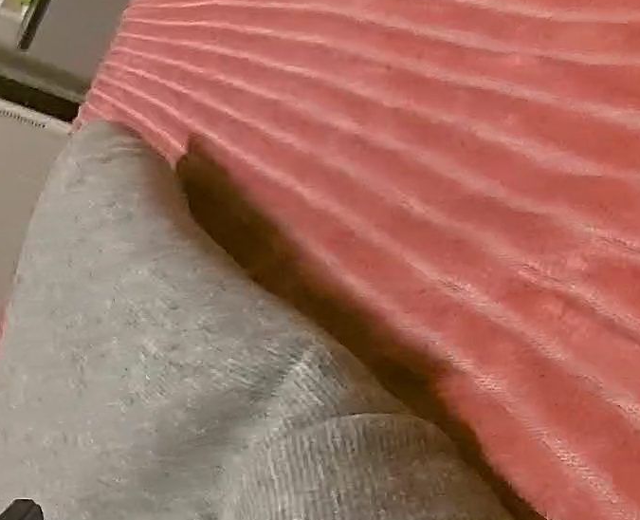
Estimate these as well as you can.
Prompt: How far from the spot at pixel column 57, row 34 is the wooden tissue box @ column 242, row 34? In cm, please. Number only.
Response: Not found

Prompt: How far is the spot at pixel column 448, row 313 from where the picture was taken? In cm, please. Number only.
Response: 15.2

